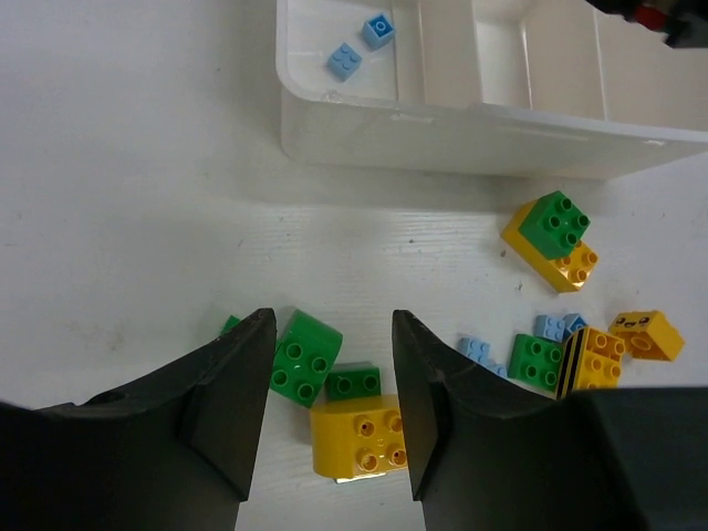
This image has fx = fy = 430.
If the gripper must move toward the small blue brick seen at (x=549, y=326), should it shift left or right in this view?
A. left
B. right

B

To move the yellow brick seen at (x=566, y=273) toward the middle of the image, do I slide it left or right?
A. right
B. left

B

